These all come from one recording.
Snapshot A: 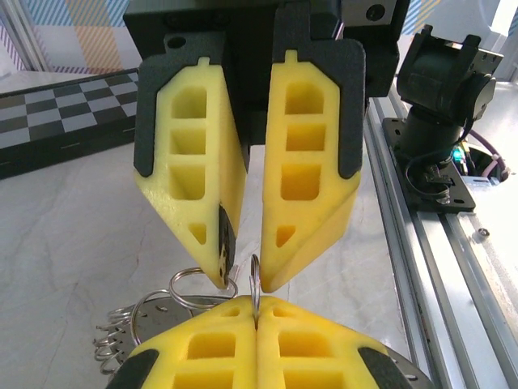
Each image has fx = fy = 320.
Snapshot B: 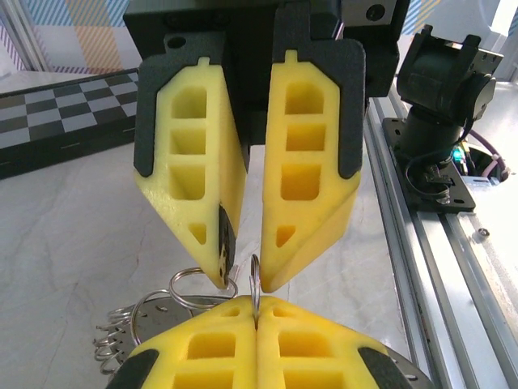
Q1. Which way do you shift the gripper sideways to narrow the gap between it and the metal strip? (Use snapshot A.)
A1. Right.

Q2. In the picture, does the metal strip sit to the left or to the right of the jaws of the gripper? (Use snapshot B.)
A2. Right.

